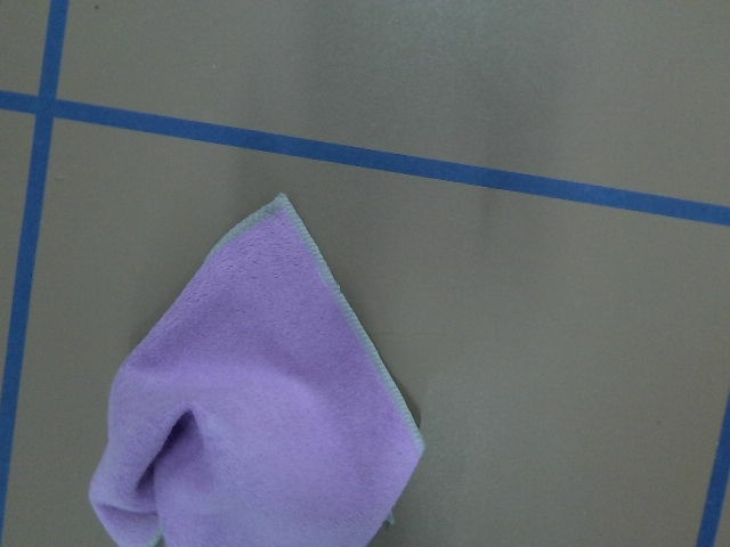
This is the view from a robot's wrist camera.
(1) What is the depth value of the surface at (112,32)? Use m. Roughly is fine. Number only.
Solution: 0.28
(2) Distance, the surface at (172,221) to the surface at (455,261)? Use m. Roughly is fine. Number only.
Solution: 0.16
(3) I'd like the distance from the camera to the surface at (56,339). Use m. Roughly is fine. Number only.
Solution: 0.29
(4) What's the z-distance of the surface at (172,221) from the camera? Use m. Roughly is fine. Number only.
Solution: 0.29
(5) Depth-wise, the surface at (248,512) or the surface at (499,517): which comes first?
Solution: surface at (248,512)
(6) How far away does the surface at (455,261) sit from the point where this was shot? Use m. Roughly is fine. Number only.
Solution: 0.29
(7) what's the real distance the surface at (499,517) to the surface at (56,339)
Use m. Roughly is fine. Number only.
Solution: 0.27
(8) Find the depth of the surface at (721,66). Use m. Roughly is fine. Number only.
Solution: 0.28
